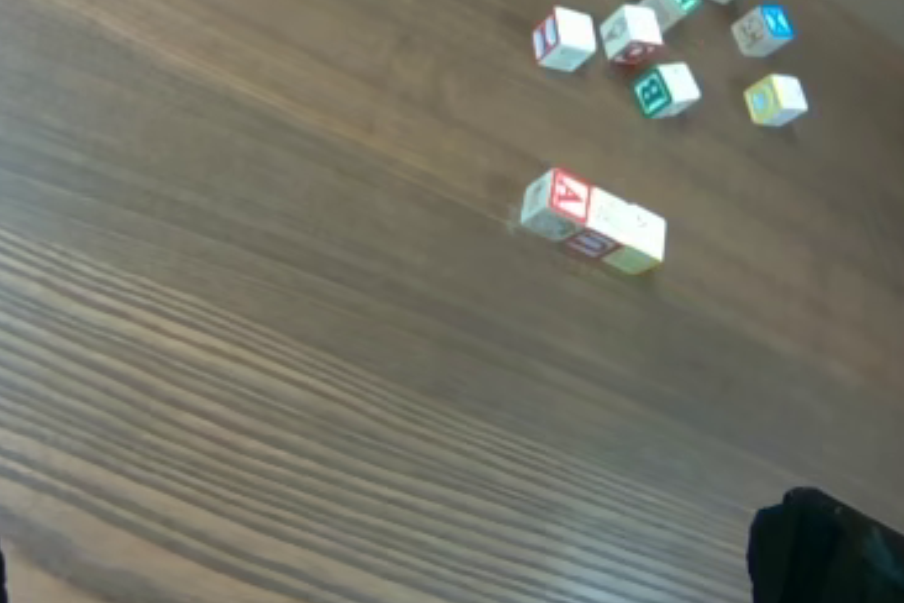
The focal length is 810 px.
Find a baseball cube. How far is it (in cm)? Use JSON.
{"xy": [566, 35], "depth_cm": 54.1}
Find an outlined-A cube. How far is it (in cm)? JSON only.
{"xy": [774, 100], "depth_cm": 63.0}
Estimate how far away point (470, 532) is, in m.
0.420
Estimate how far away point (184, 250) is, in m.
0.407
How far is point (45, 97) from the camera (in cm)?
40.4
